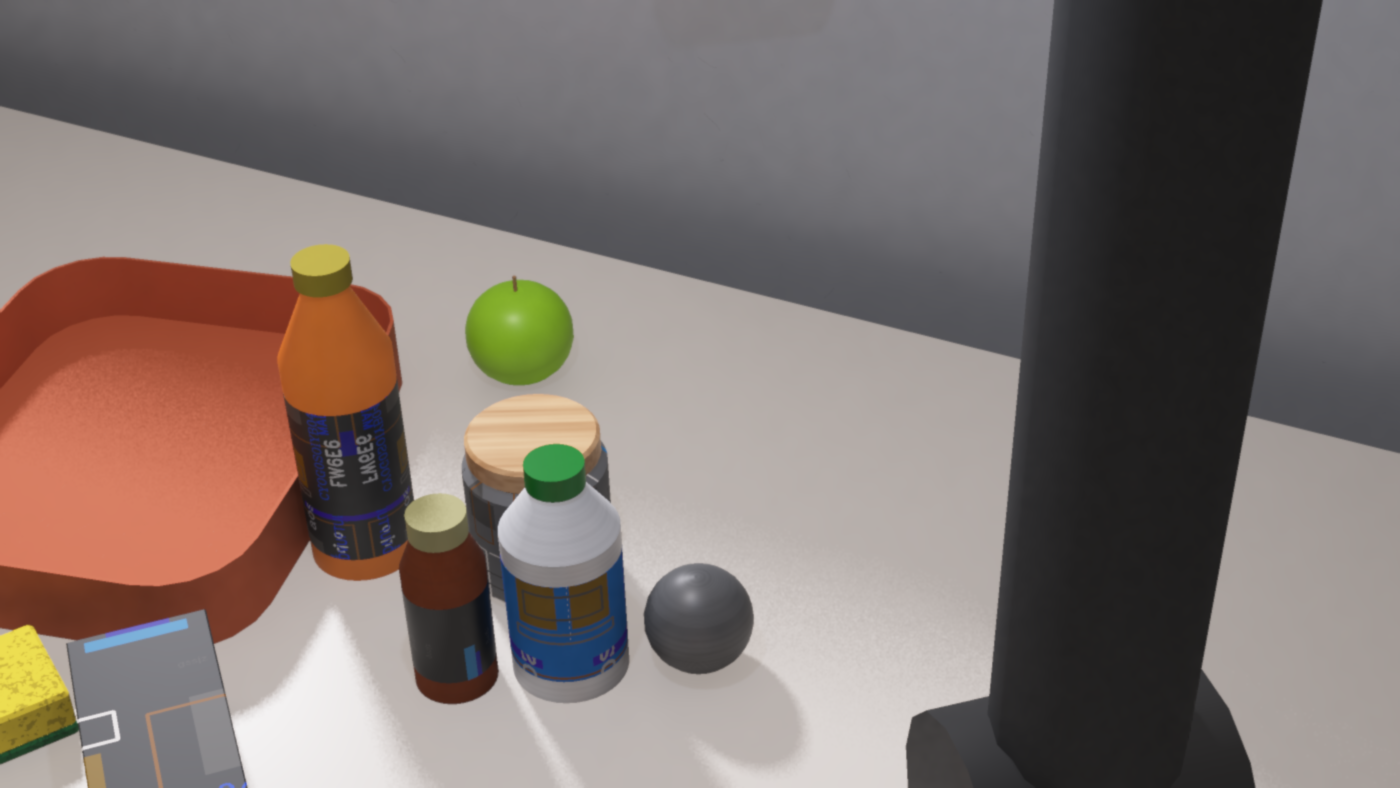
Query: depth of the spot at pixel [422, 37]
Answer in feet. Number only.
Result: 5
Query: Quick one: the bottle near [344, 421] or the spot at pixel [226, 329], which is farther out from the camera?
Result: spot at pixel [226, 329]
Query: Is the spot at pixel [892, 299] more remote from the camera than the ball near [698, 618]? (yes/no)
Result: yes
